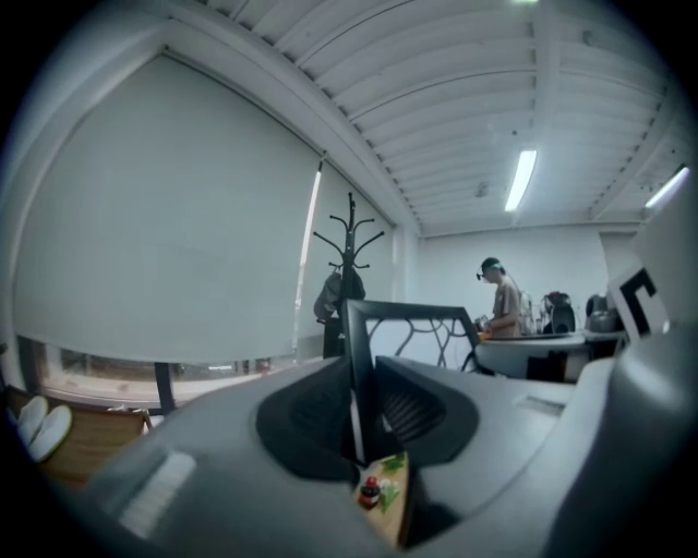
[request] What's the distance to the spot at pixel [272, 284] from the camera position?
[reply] 0.983 m
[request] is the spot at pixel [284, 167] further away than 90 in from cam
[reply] no
